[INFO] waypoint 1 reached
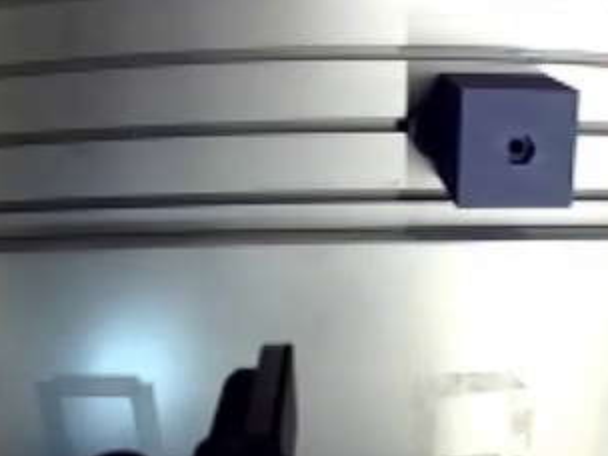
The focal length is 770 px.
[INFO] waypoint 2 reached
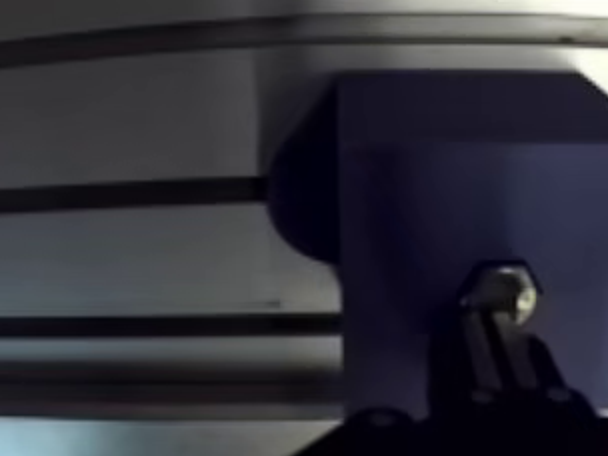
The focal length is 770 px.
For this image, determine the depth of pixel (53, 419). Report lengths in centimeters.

26.9 cm

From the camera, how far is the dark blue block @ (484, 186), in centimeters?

16.6 cm

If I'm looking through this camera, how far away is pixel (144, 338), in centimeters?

26.9 cm

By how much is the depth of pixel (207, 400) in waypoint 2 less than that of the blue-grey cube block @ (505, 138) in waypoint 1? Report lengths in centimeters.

17.7 cm

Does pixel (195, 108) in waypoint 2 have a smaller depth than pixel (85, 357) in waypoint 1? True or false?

true

